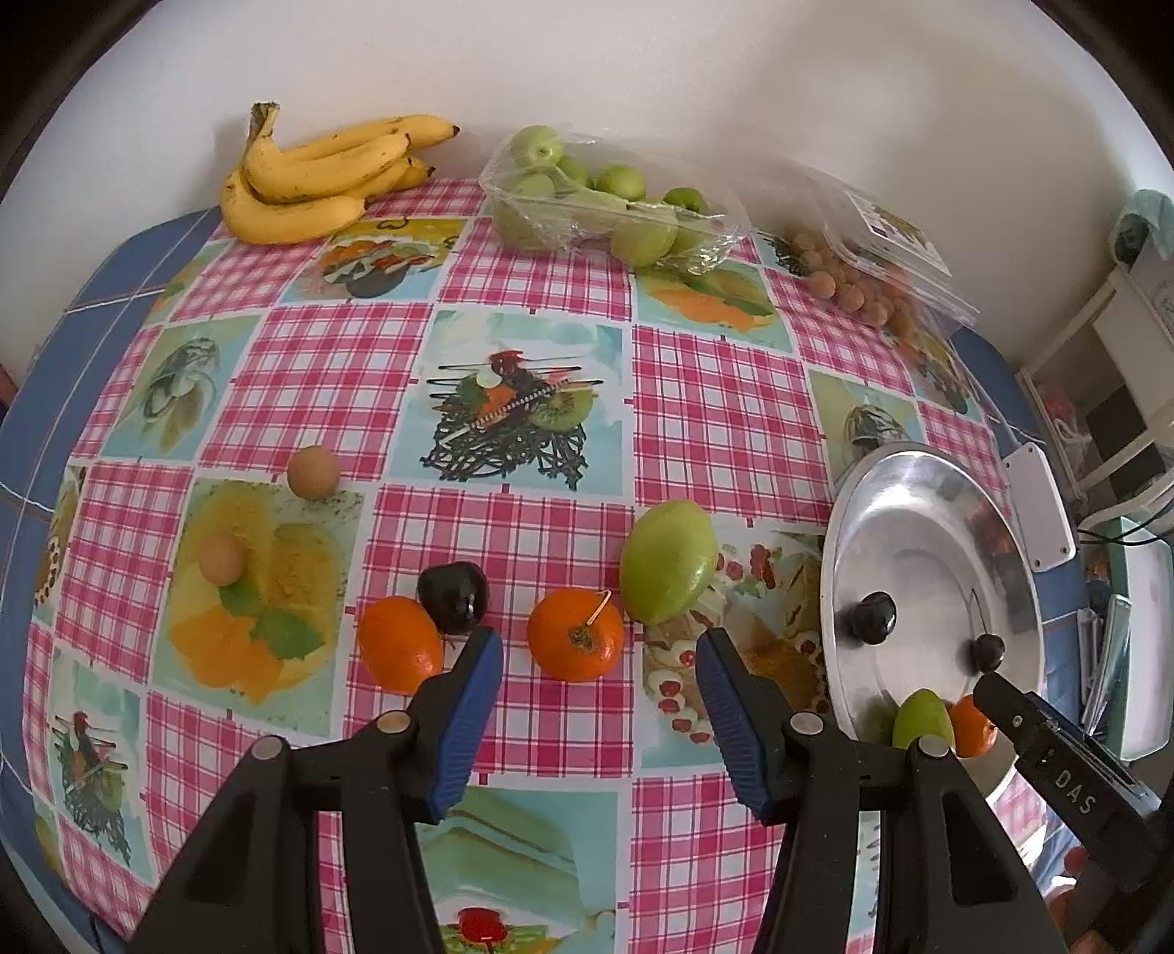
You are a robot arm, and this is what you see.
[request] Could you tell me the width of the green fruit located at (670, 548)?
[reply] 0.038 metres.
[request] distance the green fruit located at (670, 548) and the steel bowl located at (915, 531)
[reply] 0.195 metres.
